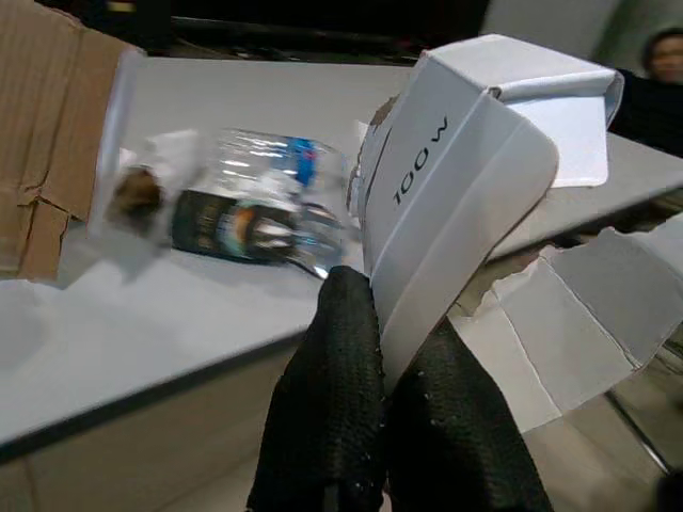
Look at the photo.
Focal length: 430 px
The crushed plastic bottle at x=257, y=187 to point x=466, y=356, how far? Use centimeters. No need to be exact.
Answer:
29
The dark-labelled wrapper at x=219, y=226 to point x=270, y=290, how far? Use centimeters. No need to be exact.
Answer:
6
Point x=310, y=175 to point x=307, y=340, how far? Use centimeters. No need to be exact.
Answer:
33
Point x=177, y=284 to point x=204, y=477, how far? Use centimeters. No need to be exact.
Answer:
71
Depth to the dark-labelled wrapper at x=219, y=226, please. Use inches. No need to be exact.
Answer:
12
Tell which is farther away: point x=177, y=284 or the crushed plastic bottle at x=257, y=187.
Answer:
crushed plastic bottle at x=257, y=187
